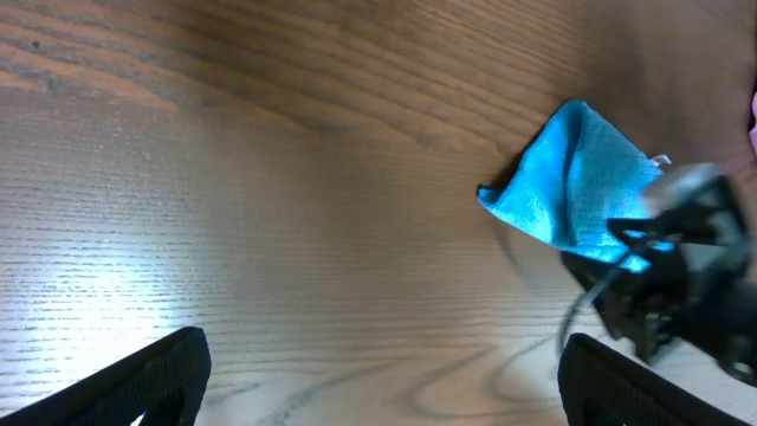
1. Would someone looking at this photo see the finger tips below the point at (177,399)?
No
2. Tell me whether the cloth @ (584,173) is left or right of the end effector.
Right
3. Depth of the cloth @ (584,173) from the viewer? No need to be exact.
362 millimeters
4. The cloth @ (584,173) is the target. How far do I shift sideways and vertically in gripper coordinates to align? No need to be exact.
193 millimeters to the right and 53 millimeters down
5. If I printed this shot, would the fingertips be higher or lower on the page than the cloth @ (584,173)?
Lower
